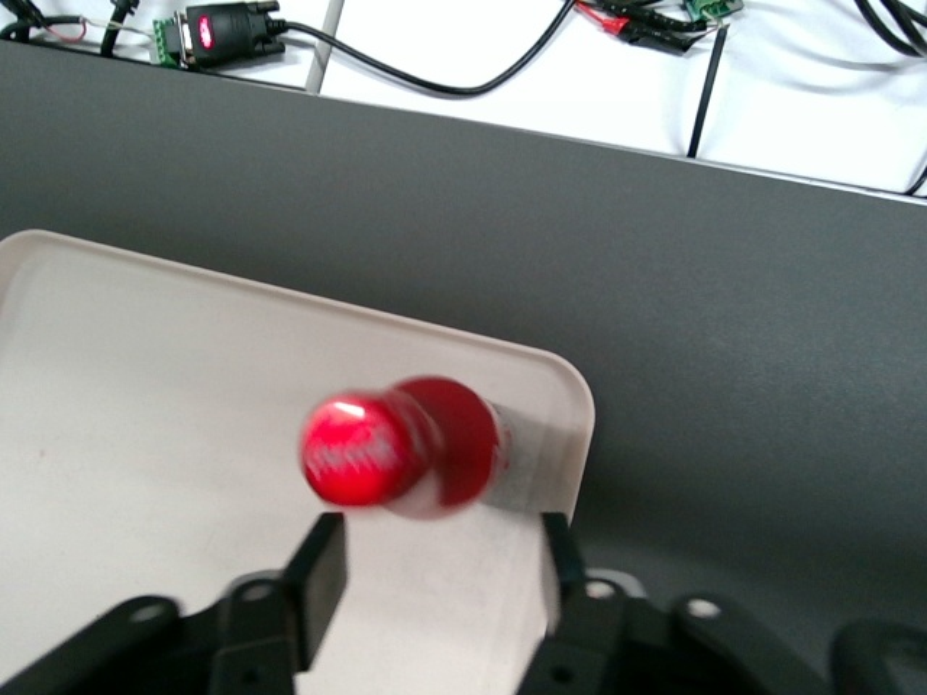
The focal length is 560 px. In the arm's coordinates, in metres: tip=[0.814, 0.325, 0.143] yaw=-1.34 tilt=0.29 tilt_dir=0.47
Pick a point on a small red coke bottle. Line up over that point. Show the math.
Small red coke bottle: at (399, 449)
Going straight down, the gripper lands at: (451, 517)
Offset right in the image ~ -0.005 m
Offset up in the image ~ 0.025 m
Image right, in the arm's axes = (cos(yaw), sin(yaw)) = (cos(-1.34), sin(-1.34)) = (0.229, -0.973)
Image up, in the arm's axes = (-sin(yaw), cos(yaw)) = (0.973, 0.229)
Move = offset right * image right + offset up * image up = -0.005 * (0.229, -0.973) + 0.025 * (0.973, 0.229) = (0.023, 0.011) m
New position = tip + move = (0.814, 0.325) + (0.023, 0.011) = (0.837, 0.336) m
Distance to move = sqrt(0.023**2 + 0.011**2) = 0.025 m
Lined up already (within 0.02 m)? 0.025 >= 0.02, so no
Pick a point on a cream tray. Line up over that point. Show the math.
Cream tray: at (144, 404)
Going straight down, the gripper lands at: (451, 517)
Offset right in the image ~ -0.195 m
Offset up in the image ~ 0.050 m
Image right, in the arm's axes = (cos(yaw), sin(yaw)) = (cos(-1.34), sin(-1.34)) = (0.229, -0.973)
Image up, in the arm's axes = (-sin(yaw), cos(yaw)) = (0.973, 0.229)
Move = offset right * image right + offset up * image up = -0.195 * (0.229, -0.973) + 0.050 * (0.973, 0.229) = (0.004, 0.201) m
New position = tip + move = (0.814, 0.325) + (0.004, 0.201) = (0.818, 0.526) m
Distance to move = sqrt(0.004**2 + 0.201**2) = 0.201 m
Lined up already (within 0.02 m)? 0.201 >= 0.02, so no
